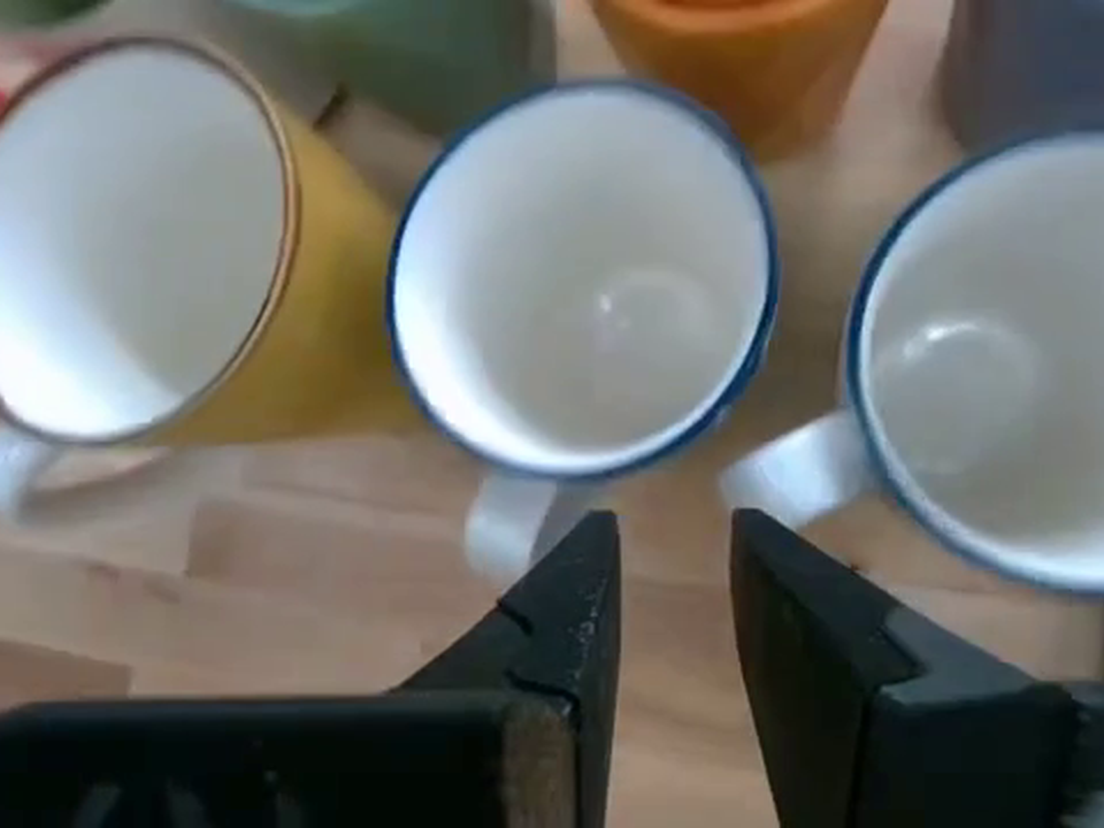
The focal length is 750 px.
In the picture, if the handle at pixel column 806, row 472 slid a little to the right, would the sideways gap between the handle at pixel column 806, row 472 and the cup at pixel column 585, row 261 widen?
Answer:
Yes
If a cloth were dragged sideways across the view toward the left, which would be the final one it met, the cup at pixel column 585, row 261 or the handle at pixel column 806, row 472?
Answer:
The cup
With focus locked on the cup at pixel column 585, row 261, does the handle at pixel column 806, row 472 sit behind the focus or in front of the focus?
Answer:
In front of the focus
